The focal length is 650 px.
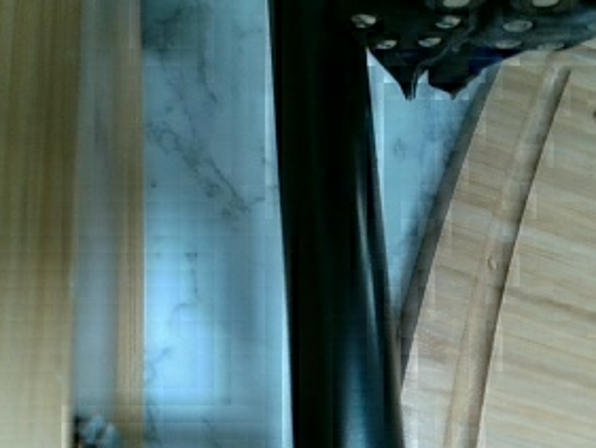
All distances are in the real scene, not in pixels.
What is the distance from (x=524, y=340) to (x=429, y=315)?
30 mm

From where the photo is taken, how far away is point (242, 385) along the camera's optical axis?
197mm

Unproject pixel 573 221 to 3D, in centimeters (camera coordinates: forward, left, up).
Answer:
(20.6, -8.7, 0.1)

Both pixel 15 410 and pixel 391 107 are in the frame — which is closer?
pixel 15 410

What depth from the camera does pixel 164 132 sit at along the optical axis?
21.2 cm

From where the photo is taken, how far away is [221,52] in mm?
221

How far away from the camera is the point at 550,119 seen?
0.22 metres

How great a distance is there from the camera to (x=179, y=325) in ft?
0.65

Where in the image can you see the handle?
[329,283]

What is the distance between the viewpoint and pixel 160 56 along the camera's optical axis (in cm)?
21.8

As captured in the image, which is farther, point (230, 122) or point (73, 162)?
point (230, 122)

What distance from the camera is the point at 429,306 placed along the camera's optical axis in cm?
19.2

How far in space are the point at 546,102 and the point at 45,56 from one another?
0.594 ft

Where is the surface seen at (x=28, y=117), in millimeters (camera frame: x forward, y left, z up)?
(78, 32, 13)

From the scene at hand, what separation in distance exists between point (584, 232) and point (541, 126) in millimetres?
38

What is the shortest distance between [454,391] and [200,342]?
0.07 metres

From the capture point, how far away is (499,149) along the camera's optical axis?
21.1cm

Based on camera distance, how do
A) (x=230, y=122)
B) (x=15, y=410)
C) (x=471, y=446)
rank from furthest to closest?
(x=230, y=122)
(x=471, y=446)
(x=15, y=410)
